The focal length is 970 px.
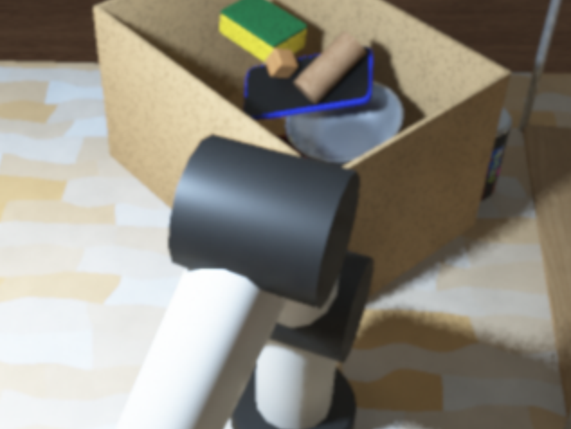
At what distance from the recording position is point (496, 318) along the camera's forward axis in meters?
1.06

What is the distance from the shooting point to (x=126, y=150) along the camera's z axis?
117.9 centimetres

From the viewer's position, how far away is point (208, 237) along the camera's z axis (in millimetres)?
598

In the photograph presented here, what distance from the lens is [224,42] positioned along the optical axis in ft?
4.11

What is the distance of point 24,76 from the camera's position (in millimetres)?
1341

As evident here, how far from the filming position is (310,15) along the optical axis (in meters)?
1.20

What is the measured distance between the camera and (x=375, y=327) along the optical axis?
104.2cm

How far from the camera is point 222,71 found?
1.28 meters
